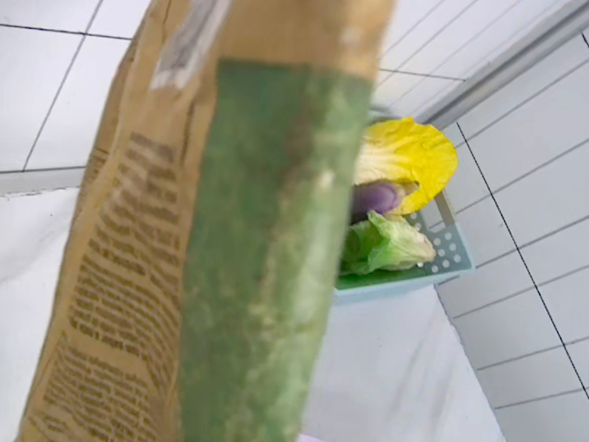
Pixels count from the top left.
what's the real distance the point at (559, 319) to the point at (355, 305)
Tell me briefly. The distance of the point at (559, 319) from the point at (355, 305) is about 29.8 cm.
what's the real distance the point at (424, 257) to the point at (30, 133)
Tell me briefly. The distance of the point at (424, 257) from the point at (30, 133) is about 44.9 cm.
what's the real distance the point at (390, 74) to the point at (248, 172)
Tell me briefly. The distance of the point at (390, 74) from the point at (248, 172) is about 64.5 cm.
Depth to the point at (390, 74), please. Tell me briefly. From the lens, the point at (390, 74) is about 68.4 cm away.
